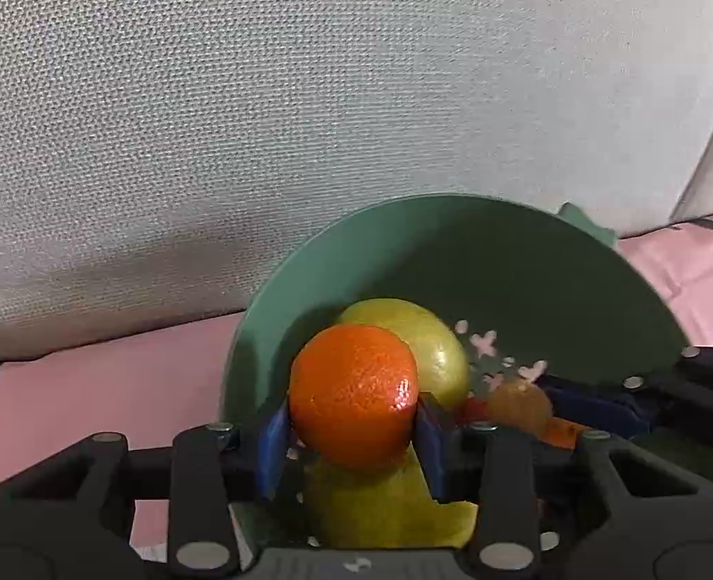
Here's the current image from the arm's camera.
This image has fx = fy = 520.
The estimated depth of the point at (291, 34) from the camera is 192 mm.
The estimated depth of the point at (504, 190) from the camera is 285 mm.
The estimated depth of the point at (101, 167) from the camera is 198 mm.
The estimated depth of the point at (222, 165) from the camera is 219 mm.
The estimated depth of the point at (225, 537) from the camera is 67 mm.
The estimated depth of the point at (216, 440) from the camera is 98 mm.
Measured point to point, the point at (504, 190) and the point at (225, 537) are 259 mm apart.
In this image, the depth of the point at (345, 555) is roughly 62 mm.
